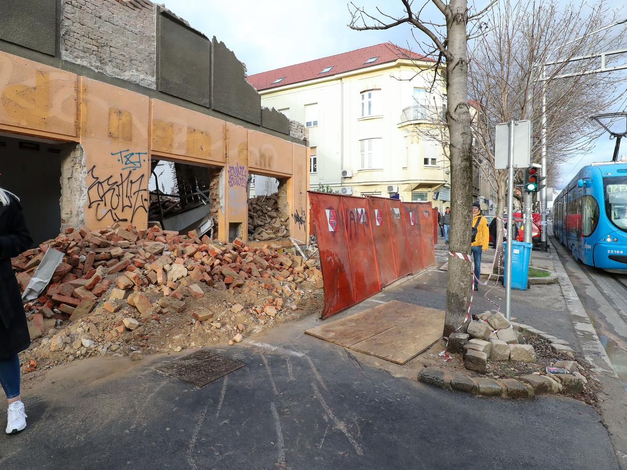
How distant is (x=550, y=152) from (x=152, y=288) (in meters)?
17.2

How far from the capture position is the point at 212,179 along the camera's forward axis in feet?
38.0

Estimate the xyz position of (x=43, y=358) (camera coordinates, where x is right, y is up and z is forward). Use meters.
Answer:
(-3.04, -1.39, 4.26)

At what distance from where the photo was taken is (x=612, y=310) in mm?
8360

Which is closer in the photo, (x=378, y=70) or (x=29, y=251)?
(x=29, y=251)

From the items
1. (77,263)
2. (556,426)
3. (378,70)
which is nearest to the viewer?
(556,426)

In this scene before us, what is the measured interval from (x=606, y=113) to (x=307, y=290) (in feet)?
40.8

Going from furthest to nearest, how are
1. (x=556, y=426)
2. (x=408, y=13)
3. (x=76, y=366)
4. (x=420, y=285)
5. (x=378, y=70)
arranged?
(x=378, y=70), (x=420, y=285), (x=408, y=13), (x=76, y=366), (x=556, y=426)

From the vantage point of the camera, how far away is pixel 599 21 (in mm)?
10886

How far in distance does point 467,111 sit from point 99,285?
215 inches

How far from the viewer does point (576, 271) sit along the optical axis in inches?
554

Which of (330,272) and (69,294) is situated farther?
(330,272)

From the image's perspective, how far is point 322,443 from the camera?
2998mm

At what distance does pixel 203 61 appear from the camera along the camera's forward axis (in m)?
10.7

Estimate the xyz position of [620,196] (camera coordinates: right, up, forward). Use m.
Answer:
(8.85, 1.12, 12.12)

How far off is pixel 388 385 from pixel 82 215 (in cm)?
657

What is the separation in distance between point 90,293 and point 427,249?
10.4 m

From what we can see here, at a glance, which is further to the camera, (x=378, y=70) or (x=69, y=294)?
(x=378, y=70)

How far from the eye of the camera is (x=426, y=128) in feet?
85.7

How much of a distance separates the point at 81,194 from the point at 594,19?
43.5 ft

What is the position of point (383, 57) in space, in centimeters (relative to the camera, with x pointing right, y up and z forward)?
(504, 1301, 2920)

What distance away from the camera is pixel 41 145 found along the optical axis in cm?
1110

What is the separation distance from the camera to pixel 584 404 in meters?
3.95
